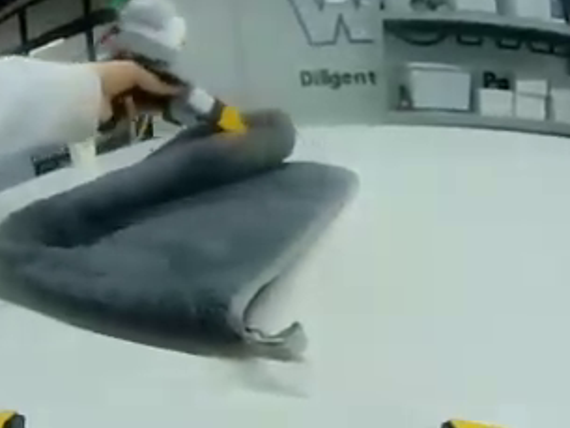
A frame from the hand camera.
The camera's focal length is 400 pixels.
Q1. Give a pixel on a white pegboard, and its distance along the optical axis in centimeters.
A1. white pegboard not visible

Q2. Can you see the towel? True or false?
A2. true

